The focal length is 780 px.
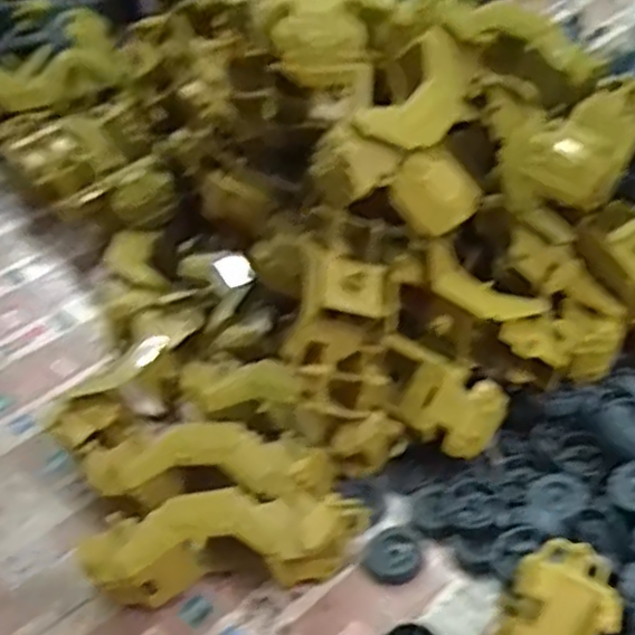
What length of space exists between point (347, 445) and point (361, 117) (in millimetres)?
215

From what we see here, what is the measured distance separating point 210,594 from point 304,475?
101 millimetres

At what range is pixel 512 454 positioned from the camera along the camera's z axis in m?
0.547

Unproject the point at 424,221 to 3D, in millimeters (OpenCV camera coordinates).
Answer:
(77, -63, 546)

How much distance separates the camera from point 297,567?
0.499 m

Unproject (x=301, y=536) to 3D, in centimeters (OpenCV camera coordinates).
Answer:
(-0.8, 13.7, 48.8)

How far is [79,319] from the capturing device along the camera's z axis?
802mm

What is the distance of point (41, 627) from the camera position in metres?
0.544

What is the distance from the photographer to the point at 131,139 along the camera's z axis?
807mm

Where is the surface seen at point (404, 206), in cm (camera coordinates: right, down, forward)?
(6.3, -7.3, 54.4)

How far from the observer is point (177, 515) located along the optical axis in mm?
512

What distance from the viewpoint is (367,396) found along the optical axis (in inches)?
21.05

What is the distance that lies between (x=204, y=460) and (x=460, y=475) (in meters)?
0.176

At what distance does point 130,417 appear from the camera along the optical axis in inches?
24.80

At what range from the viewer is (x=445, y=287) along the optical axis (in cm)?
55.4

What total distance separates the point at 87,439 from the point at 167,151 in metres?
0.284
